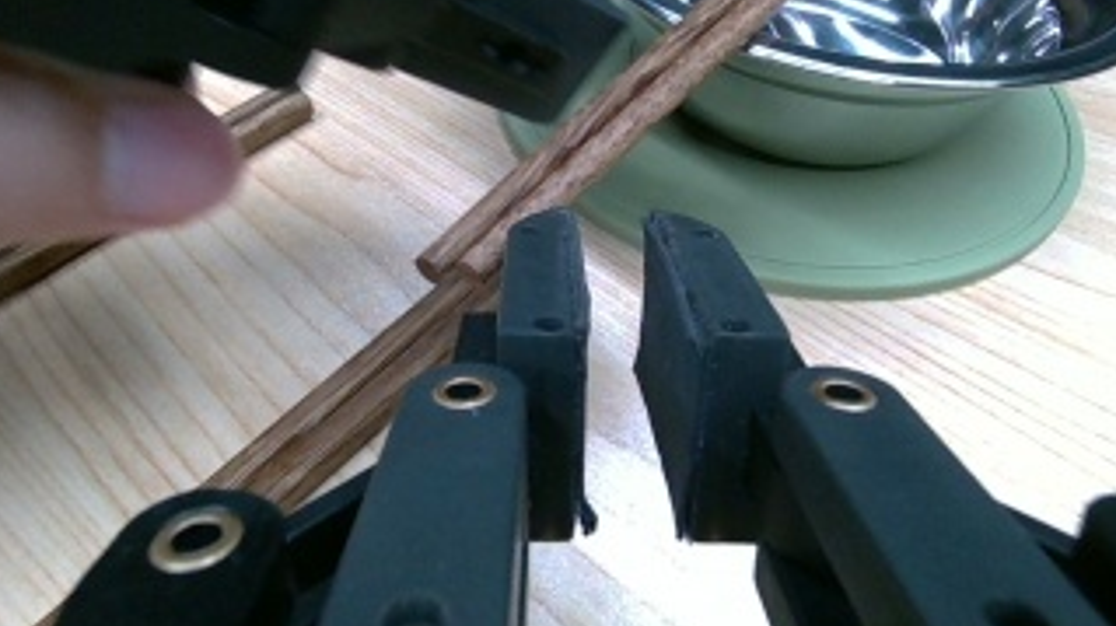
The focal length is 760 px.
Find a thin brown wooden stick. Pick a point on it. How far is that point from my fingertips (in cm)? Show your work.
Where the fingertips would meet: pixel (608, 295), depth ≈ 11.2 cm
Thin brown wooden stick: pixel (736, 8), depth ≈ 14.3 cm
Forward = object depth - fingertip depth = 14.3 - 11.2 = 3.1 cm
Right of the fingertips ≈ 2.7 cm
Down from the fingertips ≈ -5.2 cm
Straight-line distance = √(forward² + right² + down²) = √(3.1² + 2.7² + (-5.2)²) = 6.6 cm
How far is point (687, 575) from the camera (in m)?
0.128
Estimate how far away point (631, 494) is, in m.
0.137
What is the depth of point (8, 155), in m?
0.083
